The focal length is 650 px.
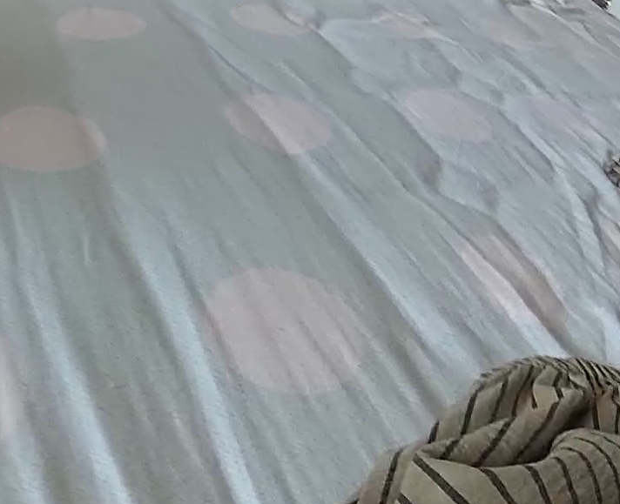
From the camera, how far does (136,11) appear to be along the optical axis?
1.692ft

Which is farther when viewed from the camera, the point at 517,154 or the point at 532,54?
the point at 532,54

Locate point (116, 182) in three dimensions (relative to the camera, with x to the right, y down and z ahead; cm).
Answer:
(-10.1, -3.9, 33.3)

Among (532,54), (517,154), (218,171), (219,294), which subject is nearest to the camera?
(219,294)

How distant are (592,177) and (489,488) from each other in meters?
0.382

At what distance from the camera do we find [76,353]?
0.808 feet

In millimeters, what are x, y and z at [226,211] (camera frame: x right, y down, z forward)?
(-42, -21, 335)

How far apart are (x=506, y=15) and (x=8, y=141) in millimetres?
649

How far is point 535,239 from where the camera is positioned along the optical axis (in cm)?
39.3

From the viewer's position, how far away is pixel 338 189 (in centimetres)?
37.6

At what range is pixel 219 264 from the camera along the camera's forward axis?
0.305 meters

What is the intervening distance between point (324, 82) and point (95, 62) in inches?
6.55

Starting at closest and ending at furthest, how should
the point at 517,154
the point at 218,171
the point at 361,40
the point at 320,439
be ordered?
1. the point at 320,439
2. the point at 218,171
3. the point at 517,154
4. the point at 361,40

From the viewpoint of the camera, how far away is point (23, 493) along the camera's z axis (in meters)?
0.197

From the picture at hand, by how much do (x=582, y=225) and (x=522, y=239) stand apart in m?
0.065

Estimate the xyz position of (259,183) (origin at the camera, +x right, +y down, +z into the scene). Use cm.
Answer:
(-2.8, -3.9, 36.1)

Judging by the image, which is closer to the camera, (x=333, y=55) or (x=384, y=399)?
(x=384, y=399)

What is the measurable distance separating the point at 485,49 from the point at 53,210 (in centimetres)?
48.8

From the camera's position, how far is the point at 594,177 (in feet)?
1.591

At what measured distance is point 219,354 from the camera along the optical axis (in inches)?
10.43

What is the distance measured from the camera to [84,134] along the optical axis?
36.2 cm

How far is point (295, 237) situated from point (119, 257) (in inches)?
3.55

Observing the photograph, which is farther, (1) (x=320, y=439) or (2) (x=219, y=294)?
(2) (x=219, y=294)
